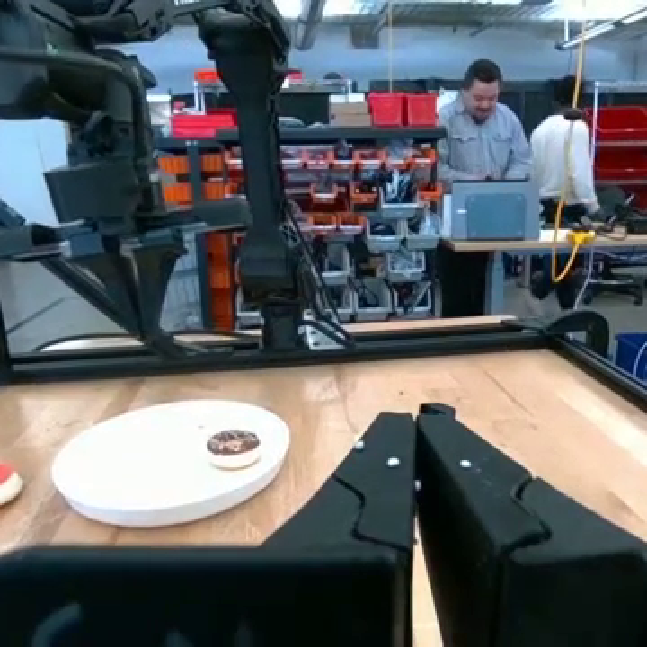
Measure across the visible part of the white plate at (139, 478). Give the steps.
Actual size ≈ 18.6 cm
Opposite edges: (55, 483), (289, 444)
Apparent size = √((289 − 55)² + (483 − 444)²) = 237 px
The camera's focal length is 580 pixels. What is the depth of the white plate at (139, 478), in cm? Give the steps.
Depth = focal length × actual size / apparent size = 580 × 18.6 / 237 = 45.5 cm
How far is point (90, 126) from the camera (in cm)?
40.4
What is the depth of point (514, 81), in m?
4.719
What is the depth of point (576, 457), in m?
0.507
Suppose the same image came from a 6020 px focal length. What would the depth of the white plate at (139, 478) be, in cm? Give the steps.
Depth = focal length × actual size / apparent size = 6020 × 18.6 / 237 = 472.5 cm
